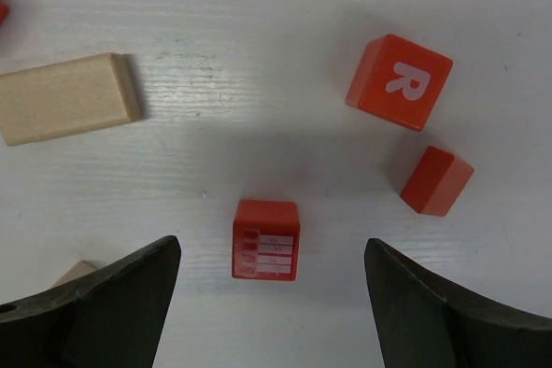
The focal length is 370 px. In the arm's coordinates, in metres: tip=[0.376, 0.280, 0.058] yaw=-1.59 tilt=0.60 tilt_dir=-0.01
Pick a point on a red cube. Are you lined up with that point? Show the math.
Red cube: at (266, 239)
Where the gripper would land if lowered vertically: (271, 234)
Gap right in the picture ≈ -0.002 m
Gap up in the picture ≈ -0.002 m
Picture right, in the arm's axes = (cos(yaw), sin(yaw)) = (cos(-1.59), sin(-1.59)) = (-0.019, -1.000)
Picture up, in the arm's axes = (-sin(yaw), cos(yaw)) = (1.000, -0.019)
Move = gap right × picture right + gap up × picture up = -0.002 × (-0.019, -1.000) + (-0.002) × (1.000, -0.019) = (-0.002, 0.002) m
Goal = tip + move = (0.376, 0.280) + (-0.002, 0.002) = (0.374, 0.282) m
Length of the move = √((-0.002)² + 0.002²) = 0.003 m
Lined up (within 0.02 m)? 0.003 < 0.02, so yes
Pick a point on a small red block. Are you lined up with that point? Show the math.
Small red block: at (435, 180)
Where the gripper would land if lowered vertically: (271, 234)
Gap right in the picture ≈ 0.074 m
Gap up in the picture ≈ 0.023 m
Picture right, in the arm's axes = (cos(yaw), sin(yaw)) = (cos(-1.59), sin(-1.59)) = (-0.019, -1.000)
Picture up, in the arm's axes = (-sin(yaw), cos(yaw)) = (1.000, -0.019)
Move = gap right × picture right + gap up × picture up = 0.074 × (-0.019, -1.000) + 0.023 × (1.000, -0.019) = (0.022, -0.074) m
Goal = tip + move = (0.376, 0.280) + (0.022, -0.074) = (0.398, 0.206) m
Length of the move = √(0.022² + (-0.074)²) = 0.077 m
Lined up (within 0.02 m)? 0.077 ≥ 0.02, so no
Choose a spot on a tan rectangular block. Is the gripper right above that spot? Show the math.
Tan rectangular block: at (62, 98)
Where the gripper would land if lowered vertically: (271, 234)
Gap right in the picture ≈ -0.091 m
Gap up in the picture ≈ 0.058 m
Picture right, in the arm's axes = (cos(yaw), sin(yaw)) = (cos(-1.59), sin(-1.59)) = (-0.019, -1.000)
Picture up, in the arm's axes = (-sin(yaw), cos(yaw)) = (1.000, -0.019)
Move = gap right × picture right + gap up × picture up = -0.091 × (-0.019, -1.000) + 0.058 × (1.000, -0.019) = (0.060, 0.090) m
Goal = tip + move = (0.376, 0.280) + (0.060, 0.090) = (0.436, 0.370) m
Length of the move = √(0.060² + 0.090²) = 0.108 m
Lined up (within 0.02 m)? 0.108 ≥ 0.02, so no
